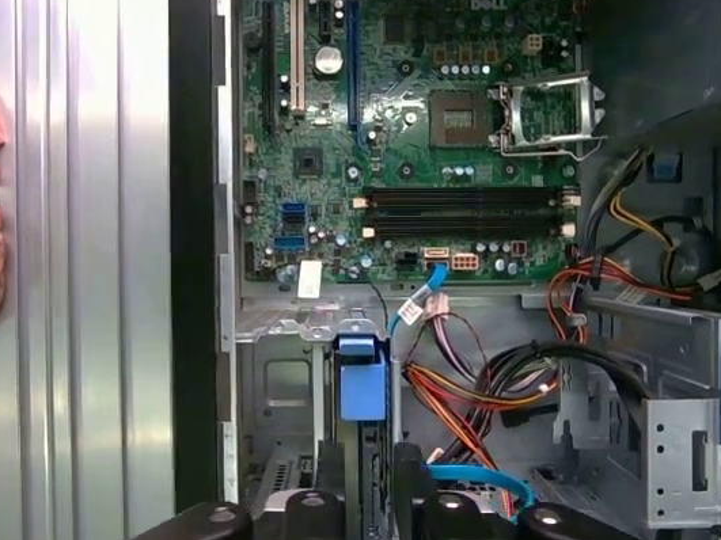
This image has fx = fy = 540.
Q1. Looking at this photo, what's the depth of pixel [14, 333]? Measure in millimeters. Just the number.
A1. 400

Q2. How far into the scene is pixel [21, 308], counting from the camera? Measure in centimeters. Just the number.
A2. 39.9

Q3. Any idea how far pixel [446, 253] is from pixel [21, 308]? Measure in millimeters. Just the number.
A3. 326

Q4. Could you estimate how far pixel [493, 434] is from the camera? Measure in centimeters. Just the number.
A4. 41.5

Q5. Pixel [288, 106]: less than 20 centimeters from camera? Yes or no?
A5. No.

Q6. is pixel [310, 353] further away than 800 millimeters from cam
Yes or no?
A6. No.

